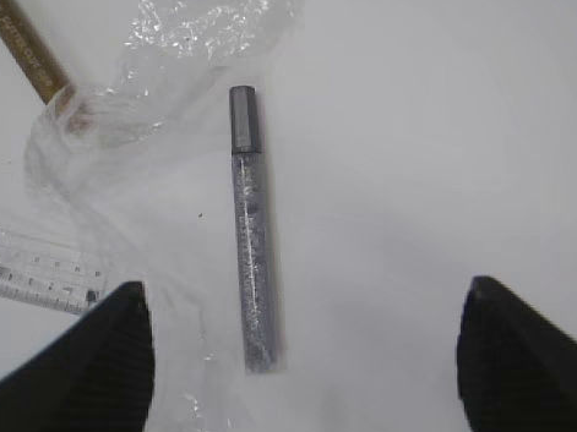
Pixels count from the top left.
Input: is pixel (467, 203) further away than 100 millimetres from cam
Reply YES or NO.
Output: YES
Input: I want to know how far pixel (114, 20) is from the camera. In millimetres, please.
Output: That's 302 millimetres.
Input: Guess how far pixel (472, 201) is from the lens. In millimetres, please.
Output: It's roughly 264 millimetres from the lens.
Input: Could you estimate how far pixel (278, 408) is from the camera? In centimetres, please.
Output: It's roughly 27.2 centimetres from the lens.
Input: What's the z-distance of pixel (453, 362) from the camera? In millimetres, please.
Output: 261 millimetres from the camera.
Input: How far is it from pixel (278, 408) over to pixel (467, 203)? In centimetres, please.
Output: 12.2 centimetres or so.
